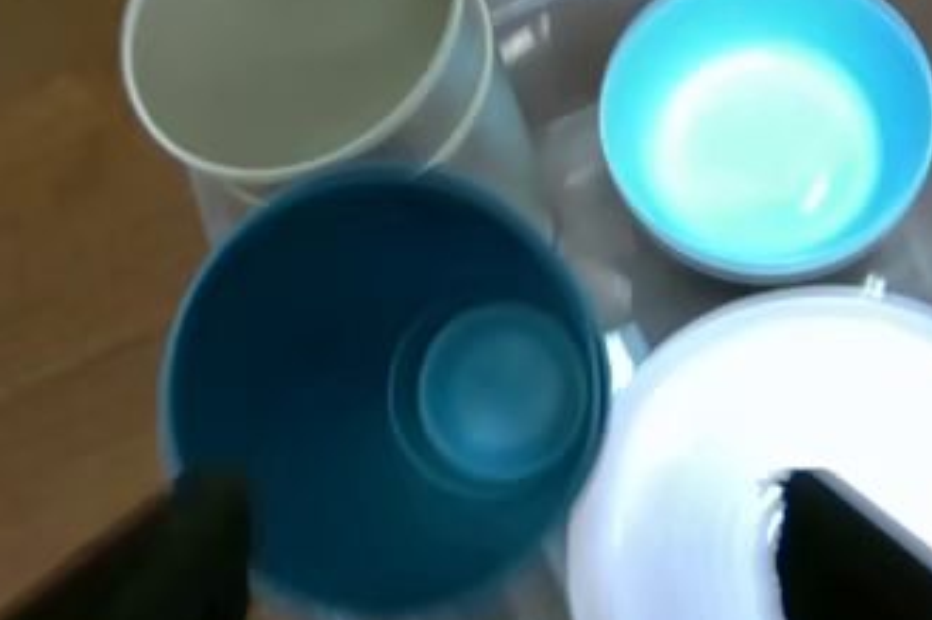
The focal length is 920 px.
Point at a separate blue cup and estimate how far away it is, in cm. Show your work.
Location: (766, 89)
Opposite edges: (654, 2), (884, 233)
Size in the image = sqrt((884 - 654)^2 + (233 - 2)^2) = 326 px
True size: about 12.2 cm
Depth = focal length * true size / size in the image = 920 * 12.2 / 326 = 34.4 cm
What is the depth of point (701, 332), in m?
0.343
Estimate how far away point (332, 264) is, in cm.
24.6
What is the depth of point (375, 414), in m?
0.308
